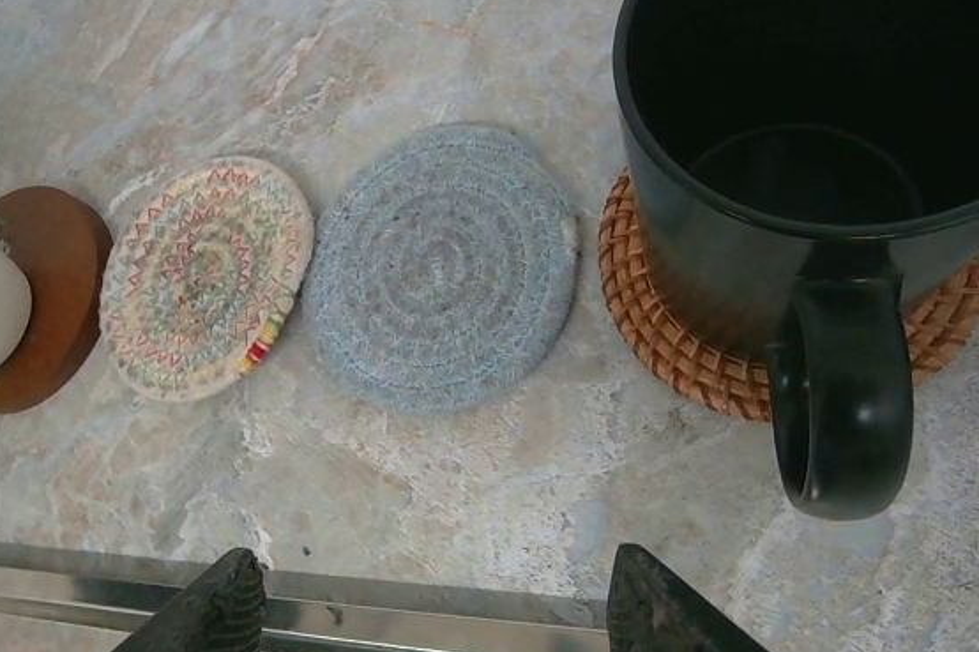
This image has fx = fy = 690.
<question>If someone looked at this image through the back of the sheet, on which side of the patterned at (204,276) would they see the black mug, right or left? Answer in JSON.</question>
<answer>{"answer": "left"}</answer>
<question>If the camera's far clipping plane were pulled steadily inward, which of the patterned or the black mug would get clipped first? Answer in JSON.</question>
<answer>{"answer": "the patterned"}</answer>
<question>If someone pokes the right side of the patterned from the camera's perspective, does it slide farther or closer with respect to the black mug? Answer in JSON.</question>
<answer>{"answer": "farther"}</answer>
<question>With scissors working down from the picture's top, which of the patterned or the black mug do they reach first? Answer in JSON.</question>
<answer>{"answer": "the black mug"}</answer>
<question>Viewed upside down, would the black mug look lower in the photo than the patterned? Answer in JSON.</question>
<answer>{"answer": "yes"}</answer>
<question>Suppose we store range-from-camera for the black mug and the patterned. Which gets the maximum of the two ranges, the patterned or the black mug? Answer in JSON.</question>
<answer>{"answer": "the patterned"}</answer>
